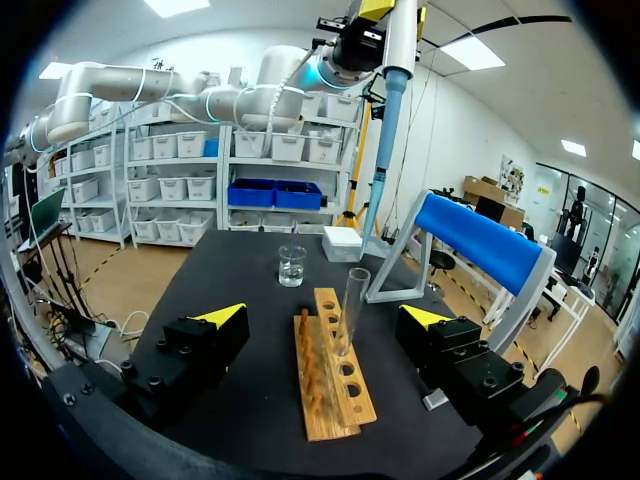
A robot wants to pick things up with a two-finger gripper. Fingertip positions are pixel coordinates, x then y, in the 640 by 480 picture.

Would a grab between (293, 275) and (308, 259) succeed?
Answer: Yes

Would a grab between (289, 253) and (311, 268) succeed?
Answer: Yes

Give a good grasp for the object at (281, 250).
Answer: [[274, 260], [308, 262]]

